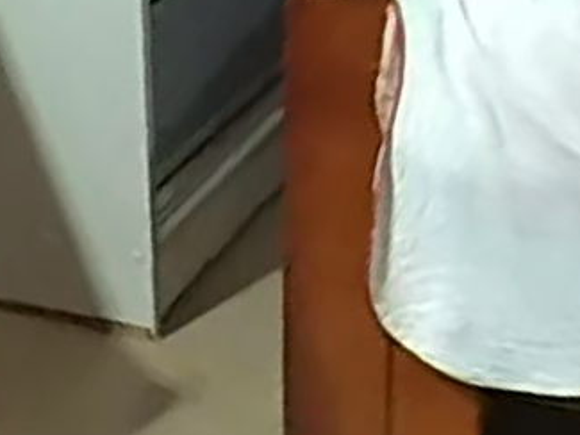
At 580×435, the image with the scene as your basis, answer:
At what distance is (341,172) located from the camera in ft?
3.60

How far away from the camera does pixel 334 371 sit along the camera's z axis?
1210 millimetres

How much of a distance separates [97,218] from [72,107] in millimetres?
131

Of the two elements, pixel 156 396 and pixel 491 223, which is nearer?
pixel 491 223

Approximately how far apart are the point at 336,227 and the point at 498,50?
0.20 metres

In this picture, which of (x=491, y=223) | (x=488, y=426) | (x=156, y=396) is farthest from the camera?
(x=156, y=396)

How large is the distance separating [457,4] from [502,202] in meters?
0.15

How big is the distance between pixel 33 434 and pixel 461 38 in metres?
0.57

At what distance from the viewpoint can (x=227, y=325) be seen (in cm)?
143.1

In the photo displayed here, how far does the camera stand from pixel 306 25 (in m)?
1.09

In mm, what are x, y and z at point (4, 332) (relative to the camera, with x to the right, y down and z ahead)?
(-304, 122, 1423)

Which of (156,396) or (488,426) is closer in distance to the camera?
(488,426)

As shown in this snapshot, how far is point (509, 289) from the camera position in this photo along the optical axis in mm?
1078

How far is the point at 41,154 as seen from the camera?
1.42m

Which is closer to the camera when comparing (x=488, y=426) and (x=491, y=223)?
(x=491, y=223)

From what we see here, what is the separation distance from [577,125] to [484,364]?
0.22m

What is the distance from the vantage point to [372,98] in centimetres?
106.1

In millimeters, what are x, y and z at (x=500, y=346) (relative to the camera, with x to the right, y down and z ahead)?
(171, 105, 1105)

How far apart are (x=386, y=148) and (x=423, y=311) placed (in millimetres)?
150

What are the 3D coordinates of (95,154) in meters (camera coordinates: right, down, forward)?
(-0.200, -0.065, 1.386)

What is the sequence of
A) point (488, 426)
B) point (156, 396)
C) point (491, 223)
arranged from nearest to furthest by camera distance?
point (491, 223)
point (488, 426)
point (156, 396)

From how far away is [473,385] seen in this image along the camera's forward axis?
114.8 centimetres

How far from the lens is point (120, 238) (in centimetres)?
142.4
